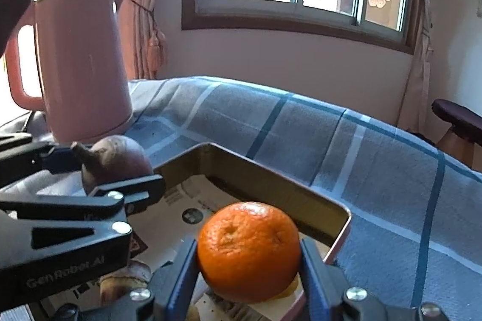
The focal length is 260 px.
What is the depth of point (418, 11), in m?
1.443
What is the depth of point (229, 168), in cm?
23.7
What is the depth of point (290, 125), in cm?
29.6
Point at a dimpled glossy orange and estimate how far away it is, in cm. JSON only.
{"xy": [249, 252], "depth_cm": 9.6}
